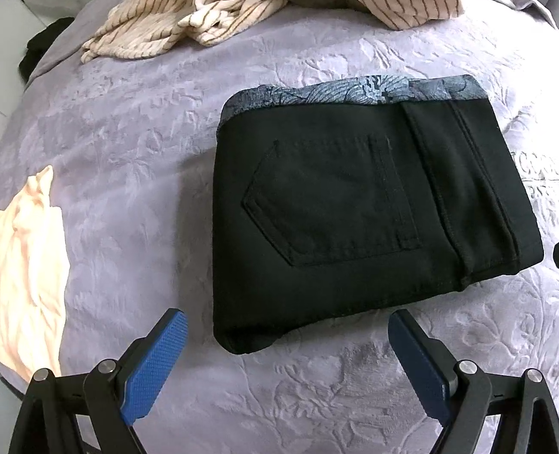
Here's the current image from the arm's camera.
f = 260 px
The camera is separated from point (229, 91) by 28 centimeters.
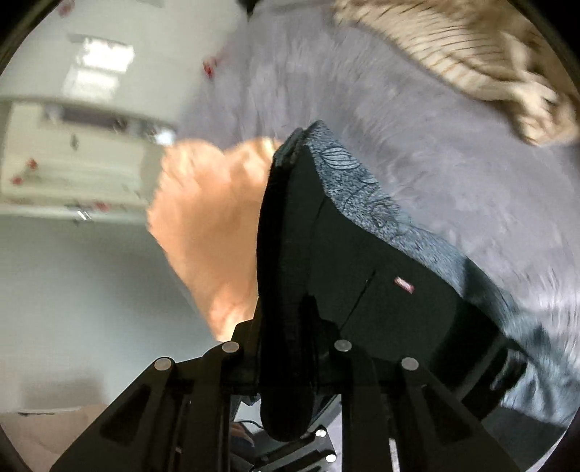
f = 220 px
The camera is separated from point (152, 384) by 6 centimeters.
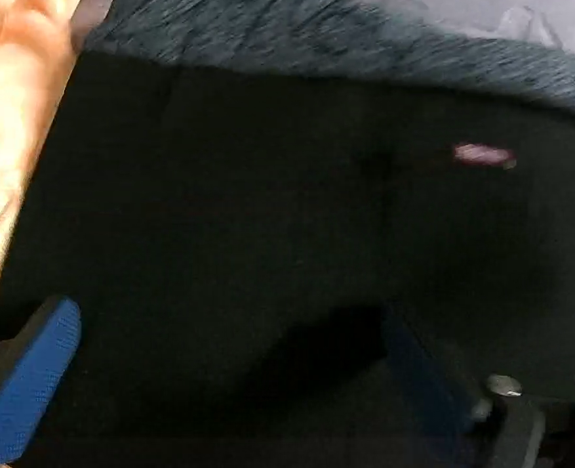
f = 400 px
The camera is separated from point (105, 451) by 10 centimeters.
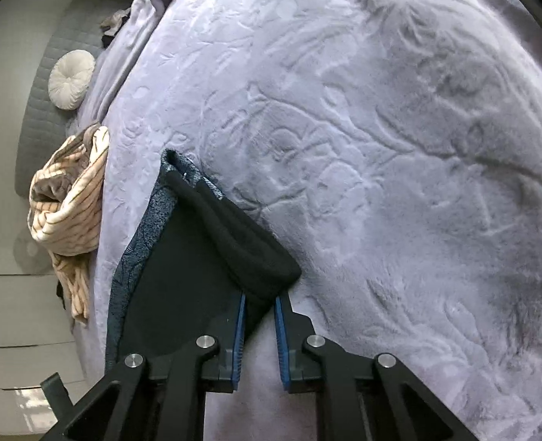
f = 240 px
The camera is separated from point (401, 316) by 8 centimeters.
